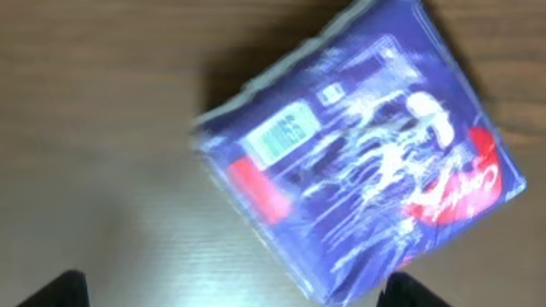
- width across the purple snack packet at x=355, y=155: 13.3 cm.
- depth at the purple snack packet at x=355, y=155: 24.8 cm.
